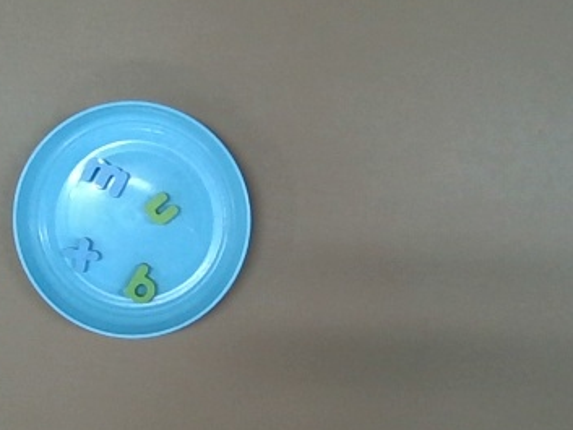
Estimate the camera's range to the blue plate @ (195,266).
That's 54.6 cm.

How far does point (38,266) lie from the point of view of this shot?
It's 51.6 cm away.

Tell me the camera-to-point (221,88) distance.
The camera is 55.0 cm from point (221,88).

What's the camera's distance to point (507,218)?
It's 58.9 cm away.

